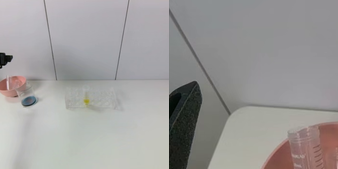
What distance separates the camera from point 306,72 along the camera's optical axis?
360 millimetres

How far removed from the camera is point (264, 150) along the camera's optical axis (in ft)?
1.325

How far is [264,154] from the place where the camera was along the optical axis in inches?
15.78

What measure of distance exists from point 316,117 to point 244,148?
0.104m

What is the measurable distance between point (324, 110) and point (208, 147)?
282mm

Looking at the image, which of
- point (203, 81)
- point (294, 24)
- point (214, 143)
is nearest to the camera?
point (294, 24)

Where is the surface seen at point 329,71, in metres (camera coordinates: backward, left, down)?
(-0.348, -0.087, -0.014)

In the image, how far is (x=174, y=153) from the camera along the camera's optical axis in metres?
0.098

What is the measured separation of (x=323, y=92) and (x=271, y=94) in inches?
2.83

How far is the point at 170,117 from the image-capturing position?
103 mm

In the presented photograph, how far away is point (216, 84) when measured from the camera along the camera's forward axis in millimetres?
428

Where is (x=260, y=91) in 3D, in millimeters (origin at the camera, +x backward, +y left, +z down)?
(-416, -10, 9)

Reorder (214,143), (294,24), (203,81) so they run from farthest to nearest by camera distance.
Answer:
(214,143) → (203,81) → (294,24)

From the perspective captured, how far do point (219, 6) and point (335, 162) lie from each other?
19.8 centimetres

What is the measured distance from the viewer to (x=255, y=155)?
404 millimetres

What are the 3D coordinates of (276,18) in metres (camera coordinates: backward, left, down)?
(-0.310, -0.023, -0.065)

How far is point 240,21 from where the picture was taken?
32.8cm

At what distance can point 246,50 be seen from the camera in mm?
359

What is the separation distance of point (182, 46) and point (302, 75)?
14.3 cm

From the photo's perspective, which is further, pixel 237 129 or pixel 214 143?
pixel 214 143

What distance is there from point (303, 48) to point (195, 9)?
11.6 cm

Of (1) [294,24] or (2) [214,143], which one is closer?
(1) [294,24]
